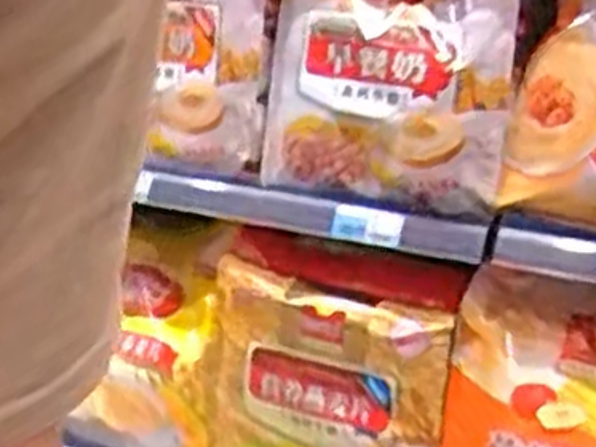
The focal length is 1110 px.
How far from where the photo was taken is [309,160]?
1.302 metres

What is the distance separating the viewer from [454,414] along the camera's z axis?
1.254 meters

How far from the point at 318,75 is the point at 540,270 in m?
0.338

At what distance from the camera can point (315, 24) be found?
1283 mm

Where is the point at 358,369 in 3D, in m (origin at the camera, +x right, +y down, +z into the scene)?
(0.070, 0.168, 1.281)

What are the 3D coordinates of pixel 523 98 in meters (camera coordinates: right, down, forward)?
(0.238, -0.133, 1.171)

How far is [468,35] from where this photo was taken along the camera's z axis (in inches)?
46.35

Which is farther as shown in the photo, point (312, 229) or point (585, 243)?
point (312, 229)

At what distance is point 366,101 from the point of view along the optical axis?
124.2 centimetres

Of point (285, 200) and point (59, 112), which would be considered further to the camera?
point (285, 200)

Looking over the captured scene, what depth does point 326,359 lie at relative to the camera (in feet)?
4.239

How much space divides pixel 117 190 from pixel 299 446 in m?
1.038

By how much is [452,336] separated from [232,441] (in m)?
0.324

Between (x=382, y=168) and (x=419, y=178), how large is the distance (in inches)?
1.72

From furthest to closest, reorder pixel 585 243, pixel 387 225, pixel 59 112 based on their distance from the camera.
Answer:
pixel 387 225
pixel 585 243
pixel 59 112

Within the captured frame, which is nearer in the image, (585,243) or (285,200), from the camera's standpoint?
(585,243)

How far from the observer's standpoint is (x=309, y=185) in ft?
4.272

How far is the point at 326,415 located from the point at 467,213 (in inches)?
12.03

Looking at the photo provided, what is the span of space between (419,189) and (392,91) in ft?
0.366

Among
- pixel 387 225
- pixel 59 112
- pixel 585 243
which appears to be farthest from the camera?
pixel 387 225

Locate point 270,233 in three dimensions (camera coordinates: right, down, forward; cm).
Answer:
(-3.3, 1.2, 133.9)

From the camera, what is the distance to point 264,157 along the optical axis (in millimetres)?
1326

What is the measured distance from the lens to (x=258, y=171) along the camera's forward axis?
133.6 cm
